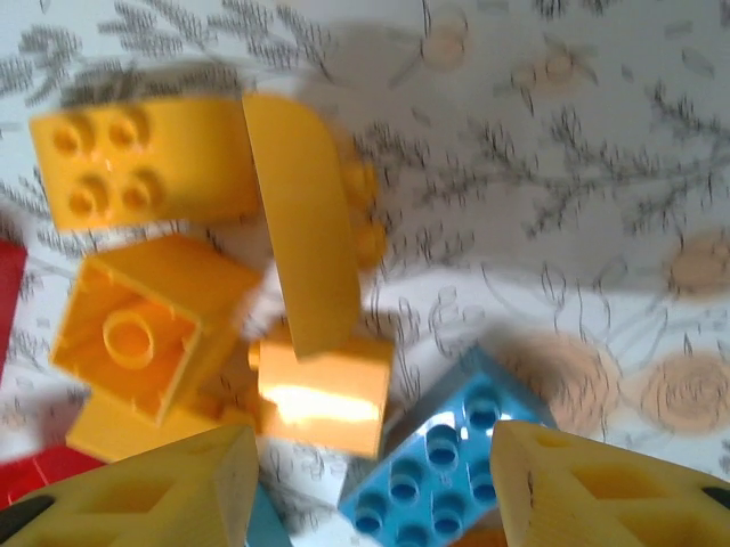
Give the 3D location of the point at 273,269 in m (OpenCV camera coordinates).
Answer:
(-0.030, -0.001, 0.139)

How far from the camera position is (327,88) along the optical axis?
0.124 meters

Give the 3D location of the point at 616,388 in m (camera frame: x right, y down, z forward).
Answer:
(0.075, 0.035, 0.133)

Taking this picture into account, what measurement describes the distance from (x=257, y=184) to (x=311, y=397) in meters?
0.065

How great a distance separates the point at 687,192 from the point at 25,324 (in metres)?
0.214

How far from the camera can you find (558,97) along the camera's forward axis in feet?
0.382

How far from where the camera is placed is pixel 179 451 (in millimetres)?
77

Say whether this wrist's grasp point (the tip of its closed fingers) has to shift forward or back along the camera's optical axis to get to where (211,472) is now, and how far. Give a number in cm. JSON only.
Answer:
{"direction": "back", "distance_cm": 2.3}

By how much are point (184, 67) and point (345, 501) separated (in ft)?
0.448

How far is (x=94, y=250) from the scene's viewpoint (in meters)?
0.146

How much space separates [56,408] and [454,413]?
0.479ft

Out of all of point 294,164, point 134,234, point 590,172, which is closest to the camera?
point 294,164

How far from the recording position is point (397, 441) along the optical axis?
0.433 ft

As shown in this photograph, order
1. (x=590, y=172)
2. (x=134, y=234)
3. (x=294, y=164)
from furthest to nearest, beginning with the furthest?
(x=134, y=234)
(x=590, y=172)
(x=294, y=164)

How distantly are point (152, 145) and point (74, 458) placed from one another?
0.112m

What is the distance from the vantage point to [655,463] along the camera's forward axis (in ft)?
0.230

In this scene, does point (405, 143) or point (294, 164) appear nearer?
point (294, 164)

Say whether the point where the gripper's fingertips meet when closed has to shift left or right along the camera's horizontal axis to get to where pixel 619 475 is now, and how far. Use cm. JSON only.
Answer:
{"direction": "right", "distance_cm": 3.9}

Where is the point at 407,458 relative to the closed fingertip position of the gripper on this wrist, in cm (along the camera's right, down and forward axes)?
(1.0, 1.7, 3.3)

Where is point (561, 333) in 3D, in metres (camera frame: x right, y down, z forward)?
(0.057, 0.018, 0.131)

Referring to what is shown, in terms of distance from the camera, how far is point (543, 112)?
0.118m

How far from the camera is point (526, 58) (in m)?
0.115

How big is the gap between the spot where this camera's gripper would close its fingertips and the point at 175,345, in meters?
0.055

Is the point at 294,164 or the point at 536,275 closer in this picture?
the point at 294,164

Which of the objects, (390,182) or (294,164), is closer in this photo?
(294,164)

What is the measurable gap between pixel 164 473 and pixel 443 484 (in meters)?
0.081

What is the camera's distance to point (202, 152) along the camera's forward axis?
118 mm
